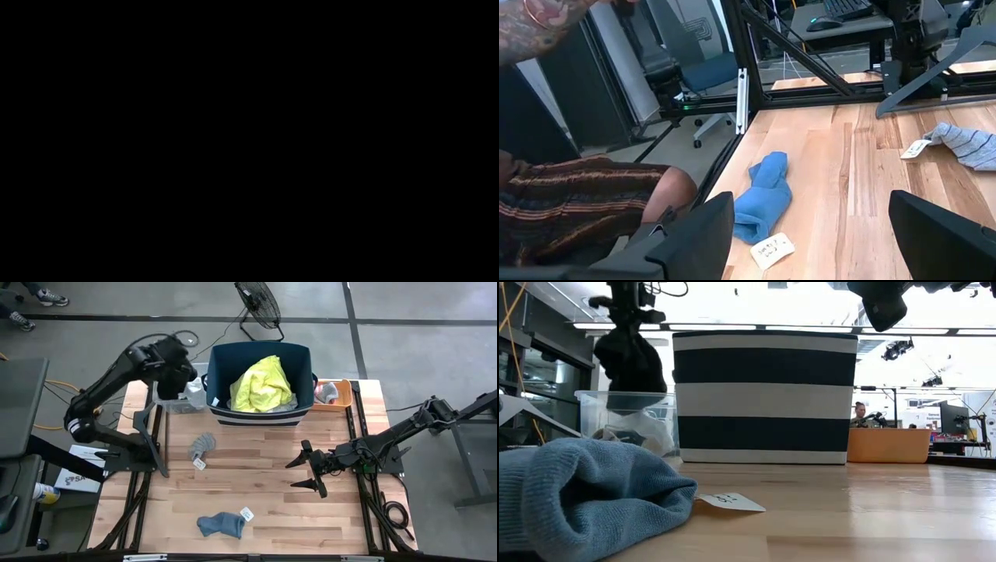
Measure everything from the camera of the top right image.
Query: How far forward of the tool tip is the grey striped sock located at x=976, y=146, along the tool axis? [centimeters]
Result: 30.2 centimeters
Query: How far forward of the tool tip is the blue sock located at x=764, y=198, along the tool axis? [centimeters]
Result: 25.9 centimeters
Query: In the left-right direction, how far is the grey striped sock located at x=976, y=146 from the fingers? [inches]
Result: Right: 10.4 inches
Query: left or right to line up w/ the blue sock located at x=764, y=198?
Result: Left
